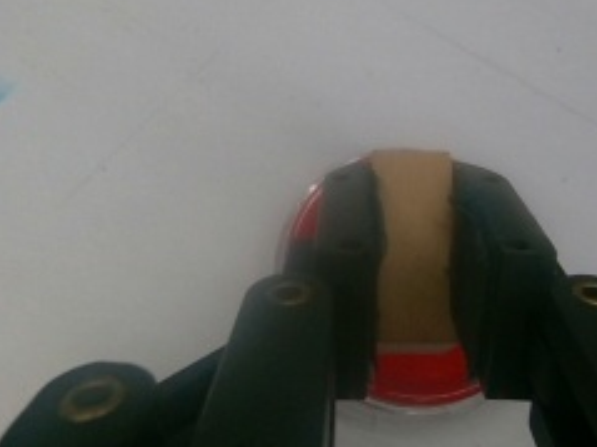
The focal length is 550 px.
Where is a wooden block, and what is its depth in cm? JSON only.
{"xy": [423, 225], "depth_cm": 9.6}
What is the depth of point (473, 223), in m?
0.09
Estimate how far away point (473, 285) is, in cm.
8.3
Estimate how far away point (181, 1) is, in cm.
20.6
